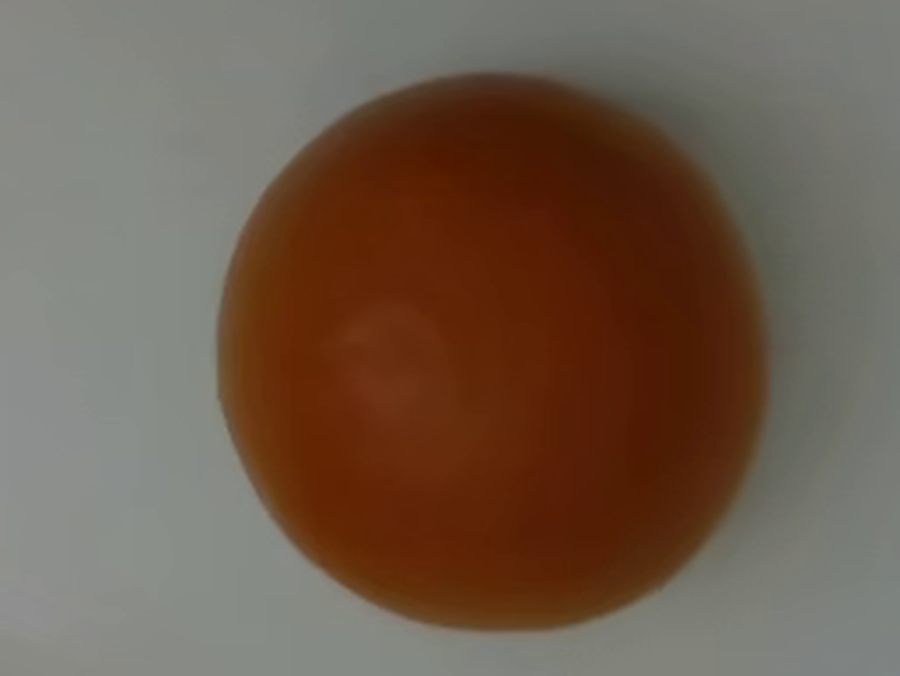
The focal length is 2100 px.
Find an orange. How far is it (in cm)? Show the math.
Pixel: (495, 327)
Edges: (493, 78), (493, 625)
Apparent size = 625 − 78 = 547 px
Real size ≈ 6.5 cm
Depth = focal length × real size ÷ apparent size = 2100 × 6.5 ÷ 547 = 25.0 cm
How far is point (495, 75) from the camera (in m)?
0.282
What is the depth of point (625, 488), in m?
0.235
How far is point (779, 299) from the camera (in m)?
0.279
